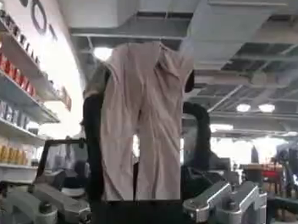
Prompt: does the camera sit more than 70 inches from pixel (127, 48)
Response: No.

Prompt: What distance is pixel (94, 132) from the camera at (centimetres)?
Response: Somewhere near 64.6 centimetres.

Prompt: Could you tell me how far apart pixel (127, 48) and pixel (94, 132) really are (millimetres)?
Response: I get 227 millimetres.

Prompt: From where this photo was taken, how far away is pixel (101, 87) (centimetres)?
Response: That's 67.5 centimetres.

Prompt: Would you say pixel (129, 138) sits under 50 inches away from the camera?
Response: Yes.

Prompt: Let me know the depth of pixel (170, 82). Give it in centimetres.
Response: Roughly 70.7 centimetres from the viewpoint.

